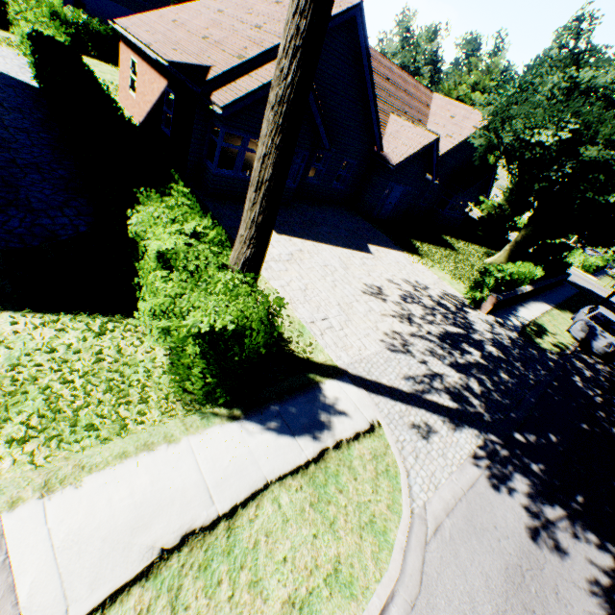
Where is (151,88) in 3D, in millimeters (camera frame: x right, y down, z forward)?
(-6978, -9770, 13742)

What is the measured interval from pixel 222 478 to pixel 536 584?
563cm

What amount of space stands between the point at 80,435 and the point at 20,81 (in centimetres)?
1820

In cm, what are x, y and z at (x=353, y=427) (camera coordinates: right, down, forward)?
(91, 239, 615)

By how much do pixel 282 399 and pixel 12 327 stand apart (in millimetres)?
4764

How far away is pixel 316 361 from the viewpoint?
7348 mm

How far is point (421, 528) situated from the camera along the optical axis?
5.18 metres

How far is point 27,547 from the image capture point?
3.29m

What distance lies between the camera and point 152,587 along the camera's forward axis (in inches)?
134

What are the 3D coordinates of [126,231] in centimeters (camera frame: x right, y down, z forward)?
(-371, -157, 630)

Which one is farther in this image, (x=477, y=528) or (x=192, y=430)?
(x=477, y=528)

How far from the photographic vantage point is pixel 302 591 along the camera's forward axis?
388 centimetres

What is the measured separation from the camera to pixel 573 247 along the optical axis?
25.4 m

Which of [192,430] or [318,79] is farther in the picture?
[318,79]

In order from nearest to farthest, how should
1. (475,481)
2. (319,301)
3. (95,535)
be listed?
(95,535) → (475,481) → (319,301)

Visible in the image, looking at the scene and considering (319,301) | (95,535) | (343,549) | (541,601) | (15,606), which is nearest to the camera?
(15,606)

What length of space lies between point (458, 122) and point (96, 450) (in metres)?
26.8

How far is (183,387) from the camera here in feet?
17.2

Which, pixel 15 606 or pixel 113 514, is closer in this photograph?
pixel 15 606

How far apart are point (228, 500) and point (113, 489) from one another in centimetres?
147

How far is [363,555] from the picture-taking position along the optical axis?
446 cm

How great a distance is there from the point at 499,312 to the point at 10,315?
1705 cm

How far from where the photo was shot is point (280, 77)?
12.5 ft
